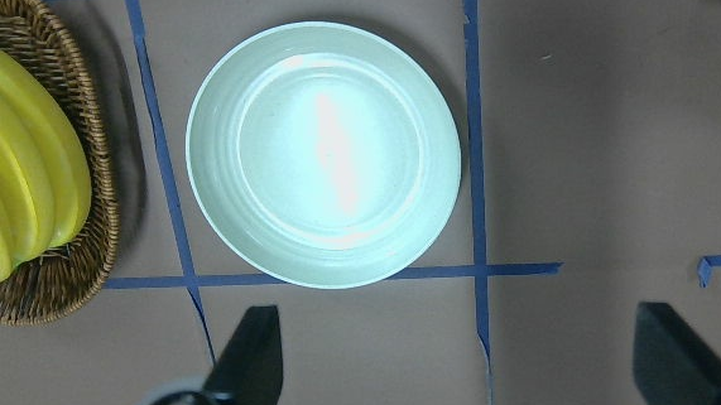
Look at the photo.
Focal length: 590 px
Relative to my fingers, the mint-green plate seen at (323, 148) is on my left.
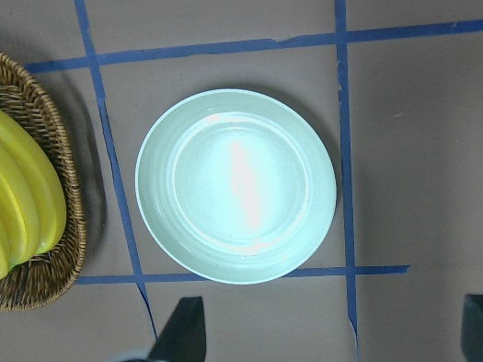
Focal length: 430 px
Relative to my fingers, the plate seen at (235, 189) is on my left.
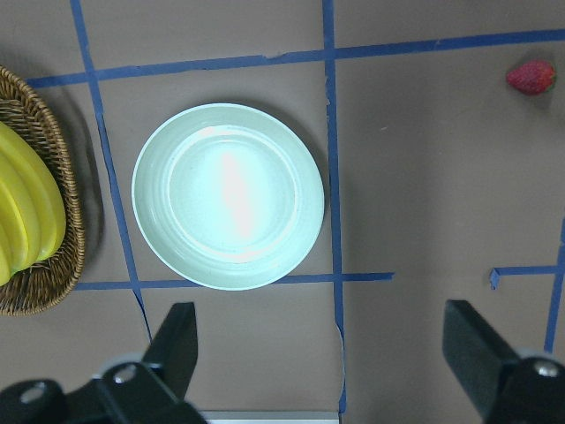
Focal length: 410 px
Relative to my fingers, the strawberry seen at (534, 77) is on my right.
